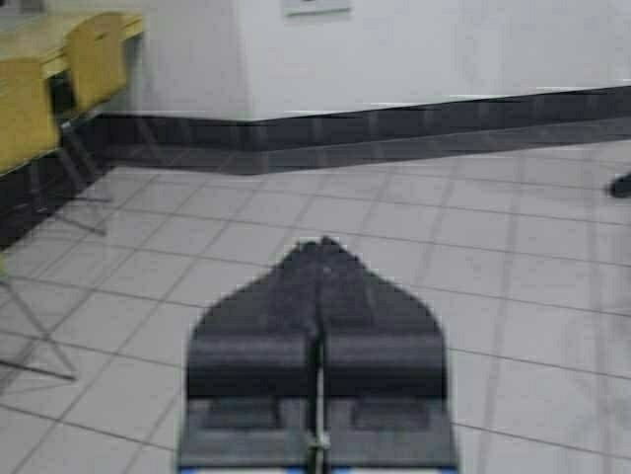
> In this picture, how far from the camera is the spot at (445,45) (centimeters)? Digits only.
289
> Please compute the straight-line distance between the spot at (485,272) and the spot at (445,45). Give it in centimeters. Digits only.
123
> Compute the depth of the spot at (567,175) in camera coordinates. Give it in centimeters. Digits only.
271
